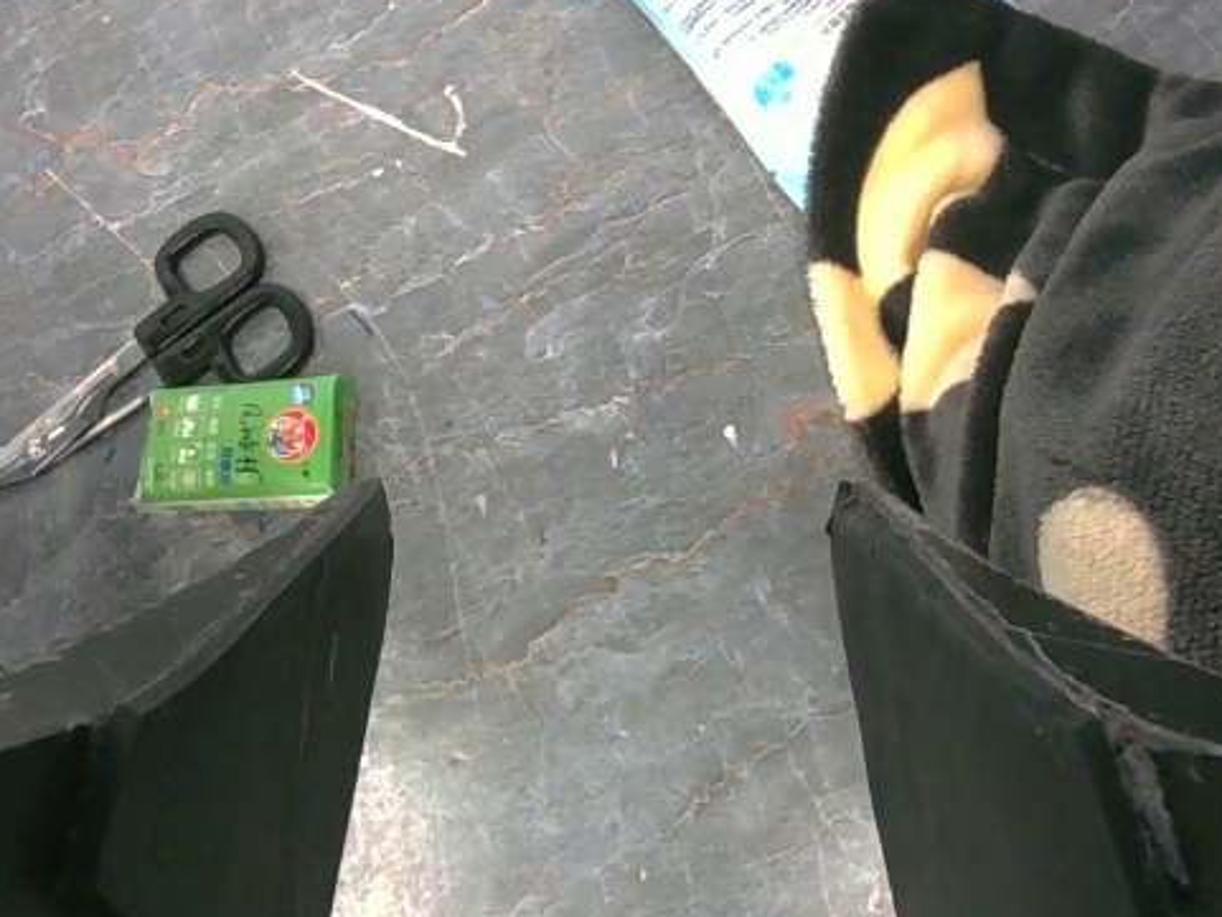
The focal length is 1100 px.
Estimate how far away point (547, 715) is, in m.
0.292
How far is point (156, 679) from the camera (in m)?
0.081
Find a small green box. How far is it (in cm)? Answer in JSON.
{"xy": [247, 440], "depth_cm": 30.4}
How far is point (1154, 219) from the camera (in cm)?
20.9
